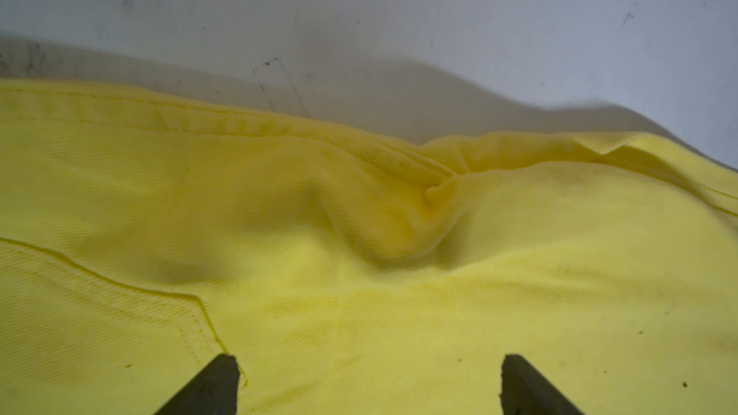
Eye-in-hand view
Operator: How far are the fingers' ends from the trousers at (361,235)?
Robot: 4.1 cm, roughly.
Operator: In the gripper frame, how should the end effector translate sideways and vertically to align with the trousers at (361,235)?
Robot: Move 0.3 cm to the left and 2.8 cm up.
